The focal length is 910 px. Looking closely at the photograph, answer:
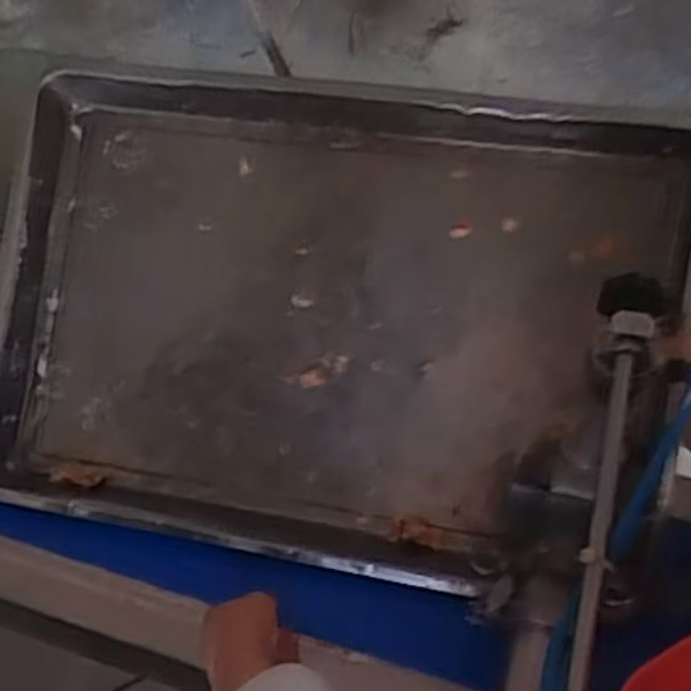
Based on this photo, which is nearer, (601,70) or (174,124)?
(174,124)

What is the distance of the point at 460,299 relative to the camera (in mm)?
774

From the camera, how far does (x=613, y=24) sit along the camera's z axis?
3.061 ft

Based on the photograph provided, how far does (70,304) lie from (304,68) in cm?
40.9

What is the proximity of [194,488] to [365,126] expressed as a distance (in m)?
0.346

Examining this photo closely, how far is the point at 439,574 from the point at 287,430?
7.15 inches

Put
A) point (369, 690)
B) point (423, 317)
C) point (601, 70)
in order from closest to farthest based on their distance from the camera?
1. point (369, 690)
2. point (423, 317)
3. point (601, 70)

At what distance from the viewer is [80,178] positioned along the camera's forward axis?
834mm

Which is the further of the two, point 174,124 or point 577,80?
point 577,80

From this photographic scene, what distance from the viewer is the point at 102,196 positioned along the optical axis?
0.834m

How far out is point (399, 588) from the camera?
73.5cm

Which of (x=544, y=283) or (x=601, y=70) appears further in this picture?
(x=601, y=70)

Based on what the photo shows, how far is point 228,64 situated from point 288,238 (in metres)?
0.417

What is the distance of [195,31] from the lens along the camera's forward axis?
109.2 centimetres

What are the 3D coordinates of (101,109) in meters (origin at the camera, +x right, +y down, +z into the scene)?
(-0.223, -0.215, 0.834)

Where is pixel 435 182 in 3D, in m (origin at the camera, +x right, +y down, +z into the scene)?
(0.074, -0.134, 0.770)

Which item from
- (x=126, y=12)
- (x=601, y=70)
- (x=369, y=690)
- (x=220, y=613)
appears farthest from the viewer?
(x=126, y=12)

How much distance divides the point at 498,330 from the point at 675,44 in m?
0.362

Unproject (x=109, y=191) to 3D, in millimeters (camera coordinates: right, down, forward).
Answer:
(-217, -141, 834)

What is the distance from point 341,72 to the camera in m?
1.052

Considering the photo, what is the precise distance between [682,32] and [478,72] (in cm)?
20.4

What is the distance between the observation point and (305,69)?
3.456ft

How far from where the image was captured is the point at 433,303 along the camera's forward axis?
77.8 cm
